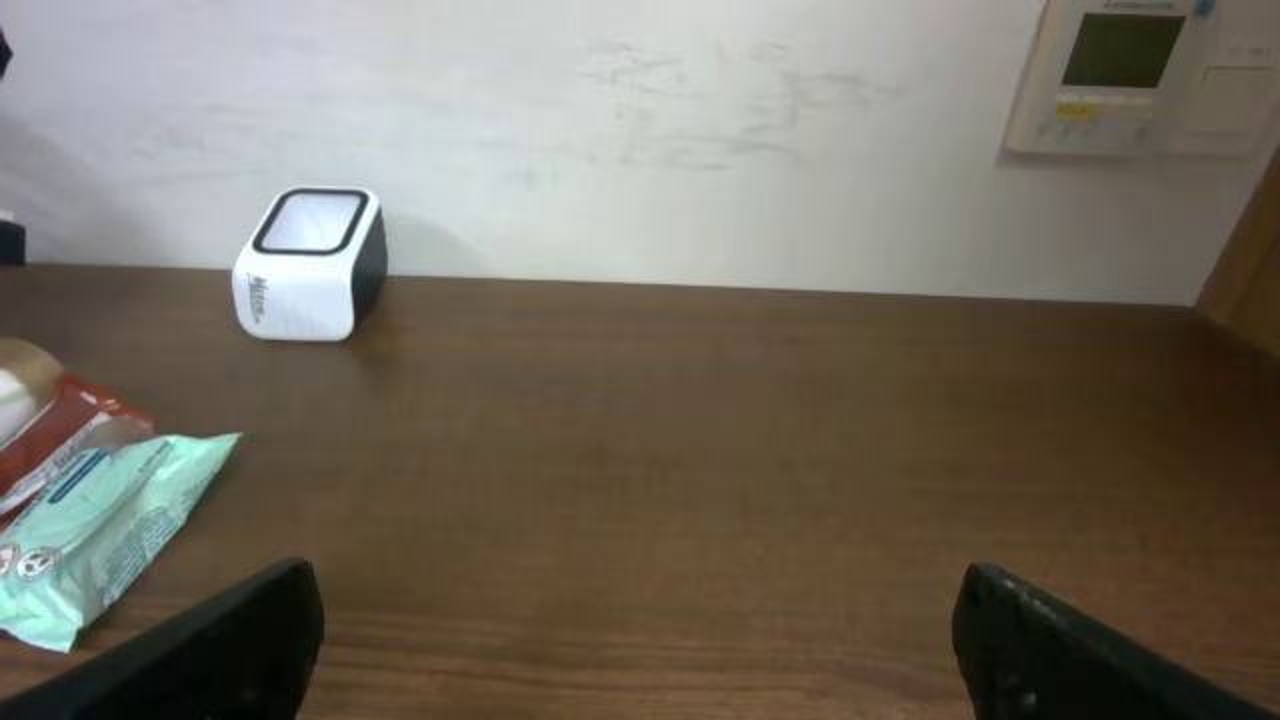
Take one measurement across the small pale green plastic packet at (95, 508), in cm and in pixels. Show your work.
Physical span ~ 5.4 cm
Edge pixels: (59, 474), (148, 560)
Span in the image = sqrt((148 - 59)**2 + (560 - 474)**2) = 124 px
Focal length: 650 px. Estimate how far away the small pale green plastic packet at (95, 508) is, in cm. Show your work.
Depth = focal length * physical span / span in the image = 650 * 5.4 / 124 = 28.3 cm
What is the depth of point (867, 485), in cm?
38.6
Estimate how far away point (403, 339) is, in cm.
52.1
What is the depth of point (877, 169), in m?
0.58
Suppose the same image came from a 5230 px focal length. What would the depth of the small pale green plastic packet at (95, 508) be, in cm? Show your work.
Depth = focal length * physical span / span in the image = 5230 * 5.4 / 124 = 227.8 cm
